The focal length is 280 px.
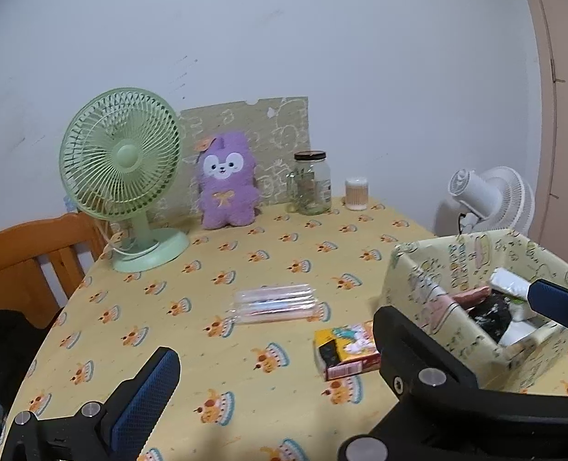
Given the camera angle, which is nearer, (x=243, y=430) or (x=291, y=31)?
(x=243, y=430)

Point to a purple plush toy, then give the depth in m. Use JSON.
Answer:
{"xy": [228, 180], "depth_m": 0.607}

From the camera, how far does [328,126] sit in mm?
712

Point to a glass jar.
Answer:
[311, 184]

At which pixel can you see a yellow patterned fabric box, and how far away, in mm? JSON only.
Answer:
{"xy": [444, 315], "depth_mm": 173}

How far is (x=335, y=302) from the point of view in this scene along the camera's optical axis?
1.134 feet

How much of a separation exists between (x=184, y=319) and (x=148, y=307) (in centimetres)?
7.4

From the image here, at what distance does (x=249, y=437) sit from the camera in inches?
7.28

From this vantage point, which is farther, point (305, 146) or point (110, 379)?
point (305, 146)

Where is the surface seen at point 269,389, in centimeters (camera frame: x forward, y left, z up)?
(23.1, 1.4, -14.6)

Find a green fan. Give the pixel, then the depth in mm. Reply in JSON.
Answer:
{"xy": [127, 178], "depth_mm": 391}

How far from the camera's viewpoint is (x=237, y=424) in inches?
7.76

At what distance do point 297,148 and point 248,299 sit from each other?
0.494 metres

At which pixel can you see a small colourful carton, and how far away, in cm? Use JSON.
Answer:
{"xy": [347, 352], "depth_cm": 23.7}

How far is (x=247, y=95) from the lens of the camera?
0.645 meters

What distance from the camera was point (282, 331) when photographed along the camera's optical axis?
0.307 m

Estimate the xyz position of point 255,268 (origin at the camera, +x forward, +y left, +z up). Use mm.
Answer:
(448, 46, -61)

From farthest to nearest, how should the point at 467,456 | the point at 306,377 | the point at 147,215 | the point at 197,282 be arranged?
the point at 147,215 → the point at 197,282 → the point at 306,377 → the point at 467,456

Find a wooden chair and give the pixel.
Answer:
(16, 265)

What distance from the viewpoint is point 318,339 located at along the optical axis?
0.256m

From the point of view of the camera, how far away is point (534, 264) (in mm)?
238

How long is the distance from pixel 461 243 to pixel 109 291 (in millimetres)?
533

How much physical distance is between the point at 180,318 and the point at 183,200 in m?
0.428
